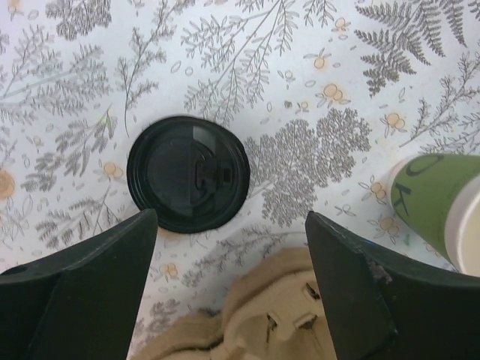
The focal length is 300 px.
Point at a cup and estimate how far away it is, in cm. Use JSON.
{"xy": [432, 187], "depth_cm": 19.2}
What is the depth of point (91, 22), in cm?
23.6
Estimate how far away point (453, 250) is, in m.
0.163
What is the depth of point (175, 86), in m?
0.246
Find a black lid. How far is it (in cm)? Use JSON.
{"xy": [189, 168], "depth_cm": 23.8}
